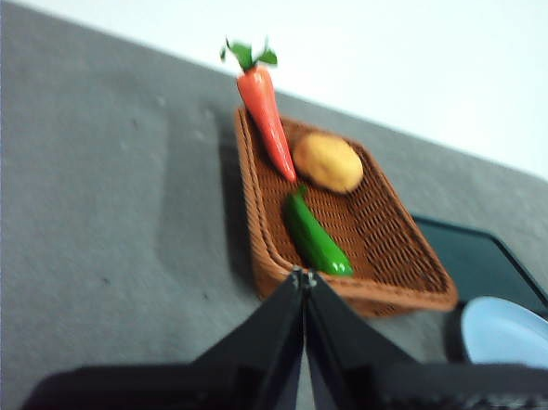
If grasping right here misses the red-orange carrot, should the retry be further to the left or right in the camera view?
left
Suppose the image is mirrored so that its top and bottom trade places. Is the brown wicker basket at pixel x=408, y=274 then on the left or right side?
right
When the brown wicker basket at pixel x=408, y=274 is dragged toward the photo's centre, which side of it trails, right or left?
right
